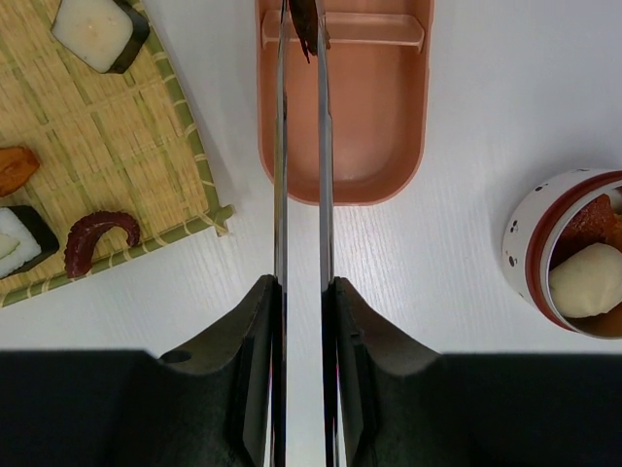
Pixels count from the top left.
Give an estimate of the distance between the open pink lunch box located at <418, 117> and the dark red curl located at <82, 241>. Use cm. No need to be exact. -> Roughly 24 centimetres.
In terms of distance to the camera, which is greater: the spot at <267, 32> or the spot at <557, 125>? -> My answer is the spot at <557, 125>.
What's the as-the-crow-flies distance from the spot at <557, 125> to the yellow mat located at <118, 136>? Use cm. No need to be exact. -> Somewhere around 32 centimetres.
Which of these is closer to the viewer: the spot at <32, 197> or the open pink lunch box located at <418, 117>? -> The open pink lunch box located at <418, 117> is closer.
